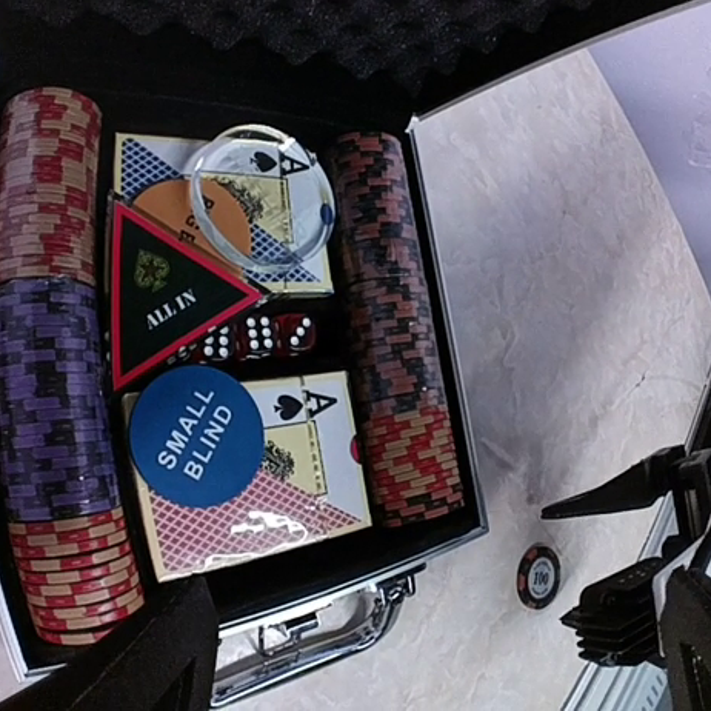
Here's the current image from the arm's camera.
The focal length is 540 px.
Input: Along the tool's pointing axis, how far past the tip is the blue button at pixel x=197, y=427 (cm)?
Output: I'd say 7.8 cm.
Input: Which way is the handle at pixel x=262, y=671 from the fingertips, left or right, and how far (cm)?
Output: Approximately 6.9 cm to the left.
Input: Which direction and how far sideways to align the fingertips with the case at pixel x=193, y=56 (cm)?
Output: About 9.3 cm to the left, I think.
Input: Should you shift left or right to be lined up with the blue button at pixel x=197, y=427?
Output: The blue button at pixel x=197, y=427? left.
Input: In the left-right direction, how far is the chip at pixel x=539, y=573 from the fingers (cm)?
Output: 6.6 cm to the right to line up with the chip at pixel x=539, y=573.
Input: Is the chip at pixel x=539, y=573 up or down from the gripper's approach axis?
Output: In gripper coordinates, the vertical direction toward the chip at pixel x=539, y=573 is down.
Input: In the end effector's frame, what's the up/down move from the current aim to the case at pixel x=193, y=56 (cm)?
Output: About 10.9 cm up.
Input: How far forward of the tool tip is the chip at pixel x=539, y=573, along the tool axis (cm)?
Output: Roughly 15.3 cm.
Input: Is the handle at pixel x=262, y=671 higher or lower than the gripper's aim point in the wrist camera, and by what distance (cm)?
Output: Should be 11.3 cm down.
